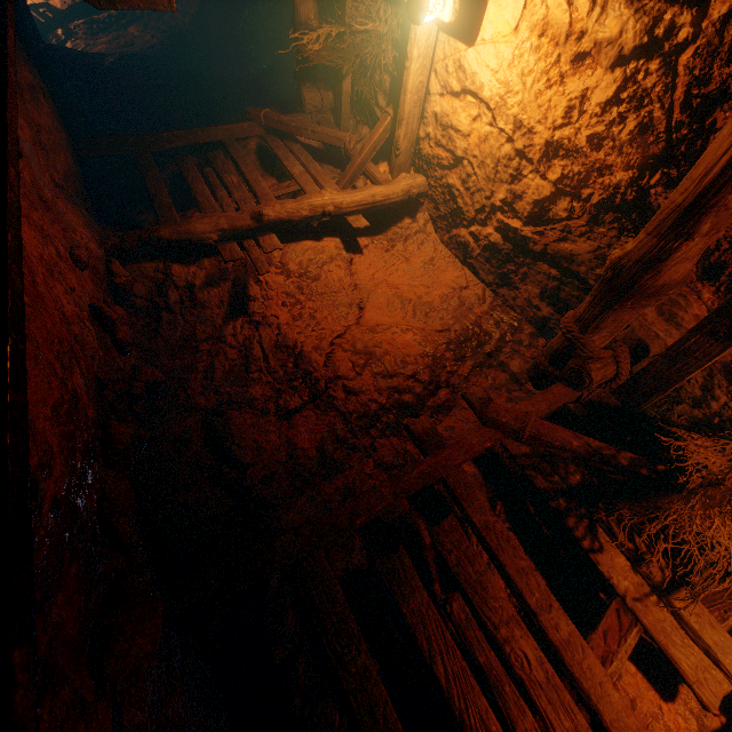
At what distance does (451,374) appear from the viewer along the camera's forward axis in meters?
4.27

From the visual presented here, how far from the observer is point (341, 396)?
3.87 m

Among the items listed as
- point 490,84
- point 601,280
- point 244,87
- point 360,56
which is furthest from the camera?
point 244,87

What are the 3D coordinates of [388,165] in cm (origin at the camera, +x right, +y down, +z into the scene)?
(34, -308, 562)

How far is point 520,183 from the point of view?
159 inches

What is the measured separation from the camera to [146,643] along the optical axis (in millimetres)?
1594

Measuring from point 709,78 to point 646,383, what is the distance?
2.27 meters

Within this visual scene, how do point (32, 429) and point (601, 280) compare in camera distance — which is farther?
point (601, 280)

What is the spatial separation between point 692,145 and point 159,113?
8.91 metres

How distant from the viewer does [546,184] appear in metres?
3.75

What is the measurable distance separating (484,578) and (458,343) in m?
2.63

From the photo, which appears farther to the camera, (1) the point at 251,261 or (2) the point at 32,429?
(1) the point at 251,261

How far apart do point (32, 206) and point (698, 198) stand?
4.58 meters

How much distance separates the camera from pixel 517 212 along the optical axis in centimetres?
421

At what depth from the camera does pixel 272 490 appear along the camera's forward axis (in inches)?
129

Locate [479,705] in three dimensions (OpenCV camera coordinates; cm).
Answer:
(71, 210, 227)

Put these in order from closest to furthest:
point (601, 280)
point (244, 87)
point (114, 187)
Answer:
point (601, 280), point (114, 187), point (244, 87)

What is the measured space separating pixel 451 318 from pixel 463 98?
2.63 meters

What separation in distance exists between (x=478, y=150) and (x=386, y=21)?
242cm

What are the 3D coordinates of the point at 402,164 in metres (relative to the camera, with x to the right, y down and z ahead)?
(0.53, -2.97, 5.39)

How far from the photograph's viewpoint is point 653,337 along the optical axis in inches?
138

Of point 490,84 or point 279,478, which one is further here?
point 490,84

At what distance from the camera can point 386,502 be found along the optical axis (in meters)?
2.73
